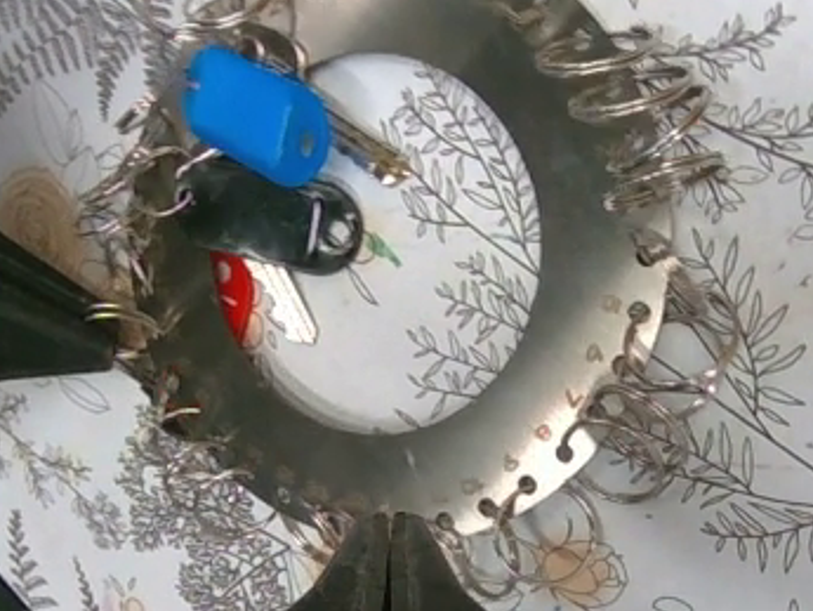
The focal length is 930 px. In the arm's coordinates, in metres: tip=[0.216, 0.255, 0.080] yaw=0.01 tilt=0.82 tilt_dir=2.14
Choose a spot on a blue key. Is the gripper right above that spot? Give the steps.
Blue key: at (248, 112)
Where the gripper would land: (540, 454)
Error right in the picture ≈ -0.061 m
Error up in the picture ≈ 0.073 m
Picture right, in the arm's axes = (cos(yaw), sin(yaw)) = (cos(0.01), sin(0.01)) = (1.000, 0.010)
Picture up, in the arm's axes = (-sin(yaw), cos(yaw)) = (-0.010, 1.000)
Move = error right * picture right + error up * picture up = -0.061 * (1.000, 0.010) + 0.073 * (-0.010, 1.000) = (-0.062, 0.072) m
Goal = tip + move = (0.216, 0.255) + (-0.062, 0.072) = (0.154, 0.327) m
Length of the move = sqrt((-0.062)^2 + 0.072^2) = 0.095 m
Lined up (within 0.02 m)? 0.095 >= 0.02, so no
